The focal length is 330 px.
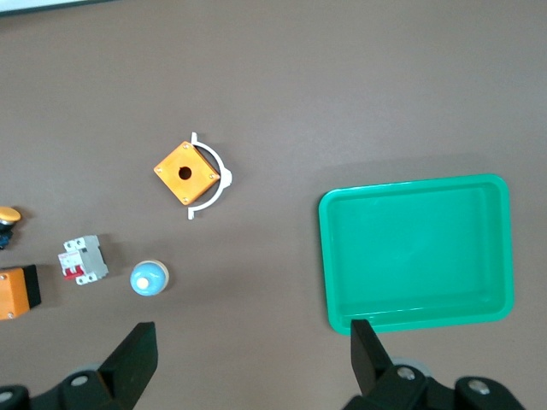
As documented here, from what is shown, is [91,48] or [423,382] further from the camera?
[91,48]

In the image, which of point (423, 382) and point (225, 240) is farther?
point (225, 240)

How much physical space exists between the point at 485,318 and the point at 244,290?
435 millimetres

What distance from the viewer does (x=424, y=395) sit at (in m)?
0.096

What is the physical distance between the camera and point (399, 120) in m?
0.584

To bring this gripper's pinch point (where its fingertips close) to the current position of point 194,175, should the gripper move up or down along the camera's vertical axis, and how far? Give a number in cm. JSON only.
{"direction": "up", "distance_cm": 10.9}

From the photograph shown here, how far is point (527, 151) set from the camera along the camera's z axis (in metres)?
0.588

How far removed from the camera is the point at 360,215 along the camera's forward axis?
0.595 meters

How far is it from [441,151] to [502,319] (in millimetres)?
334

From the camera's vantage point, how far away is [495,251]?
1.925ft

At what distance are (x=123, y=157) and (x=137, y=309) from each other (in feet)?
0.922

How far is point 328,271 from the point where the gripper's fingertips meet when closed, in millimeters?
432

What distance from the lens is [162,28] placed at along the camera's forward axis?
573mm

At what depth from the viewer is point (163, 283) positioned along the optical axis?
1.909ft

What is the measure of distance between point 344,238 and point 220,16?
448 millimetres

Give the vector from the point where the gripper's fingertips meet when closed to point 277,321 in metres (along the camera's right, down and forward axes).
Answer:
(0.014, 0.154, 0.449)

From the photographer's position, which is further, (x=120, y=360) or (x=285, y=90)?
(x=285, y=90)

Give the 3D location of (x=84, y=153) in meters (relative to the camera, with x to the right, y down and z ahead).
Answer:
(-0.344, -0.095, 0.590)

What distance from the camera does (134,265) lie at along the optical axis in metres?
0.606

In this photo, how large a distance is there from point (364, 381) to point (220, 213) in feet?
1.618

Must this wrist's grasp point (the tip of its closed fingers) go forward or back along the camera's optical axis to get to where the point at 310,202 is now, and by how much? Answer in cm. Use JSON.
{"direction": "forward", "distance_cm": 43.2}

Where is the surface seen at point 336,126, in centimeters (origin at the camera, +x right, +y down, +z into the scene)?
(10.7, -14.1, 58.5)

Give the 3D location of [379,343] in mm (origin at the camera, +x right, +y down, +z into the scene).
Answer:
(40, 53, 126)

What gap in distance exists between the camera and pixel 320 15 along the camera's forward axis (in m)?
0.571

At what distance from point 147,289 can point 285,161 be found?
328 mm
